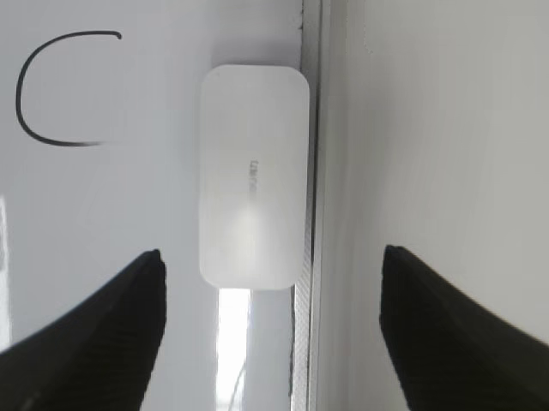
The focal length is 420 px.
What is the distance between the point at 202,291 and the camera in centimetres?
27.3

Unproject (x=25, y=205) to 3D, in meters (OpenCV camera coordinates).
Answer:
(-0.159, 0.010, 0.268)

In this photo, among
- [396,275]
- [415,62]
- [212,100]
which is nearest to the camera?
[396,275]

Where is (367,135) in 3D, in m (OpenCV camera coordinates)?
(0.059, -0.035, 0.271)

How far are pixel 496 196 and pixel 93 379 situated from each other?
269mm

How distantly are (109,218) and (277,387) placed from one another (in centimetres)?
15.5

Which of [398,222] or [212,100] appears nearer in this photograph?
[212,100]

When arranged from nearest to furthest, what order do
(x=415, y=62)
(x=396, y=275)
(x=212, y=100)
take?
(x=396, y=275) → (x=212, y=100) → (x=415, y=62)

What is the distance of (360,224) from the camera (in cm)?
27.7

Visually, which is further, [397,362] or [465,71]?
[465,71]

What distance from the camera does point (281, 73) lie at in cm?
24.1

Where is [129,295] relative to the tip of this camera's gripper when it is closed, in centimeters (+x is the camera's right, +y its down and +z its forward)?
(-3.1, -0.3, -3.0)

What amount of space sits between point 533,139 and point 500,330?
0.236 m

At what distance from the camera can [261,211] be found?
0.247 metres

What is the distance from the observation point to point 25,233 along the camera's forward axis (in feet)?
0.886

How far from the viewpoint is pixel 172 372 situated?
27.9 centimetres

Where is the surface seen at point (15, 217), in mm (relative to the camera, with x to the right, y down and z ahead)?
(-165, 18, 269)

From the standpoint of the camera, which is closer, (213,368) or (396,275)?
(396,275)

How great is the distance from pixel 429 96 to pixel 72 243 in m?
0.246

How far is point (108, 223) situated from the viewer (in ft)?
0.885

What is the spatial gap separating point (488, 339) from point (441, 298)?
1.5cm

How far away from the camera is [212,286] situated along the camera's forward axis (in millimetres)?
273

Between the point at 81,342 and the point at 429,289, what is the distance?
71 millimetres

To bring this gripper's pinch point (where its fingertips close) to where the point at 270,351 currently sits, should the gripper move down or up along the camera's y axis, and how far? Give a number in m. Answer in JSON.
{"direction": "down", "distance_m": 0.080}

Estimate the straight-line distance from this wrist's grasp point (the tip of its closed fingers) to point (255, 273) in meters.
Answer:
0.132

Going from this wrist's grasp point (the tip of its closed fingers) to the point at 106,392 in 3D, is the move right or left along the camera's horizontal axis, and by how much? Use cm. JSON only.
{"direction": "left", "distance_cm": 3.1}

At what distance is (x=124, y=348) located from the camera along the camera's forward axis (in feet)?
0.294
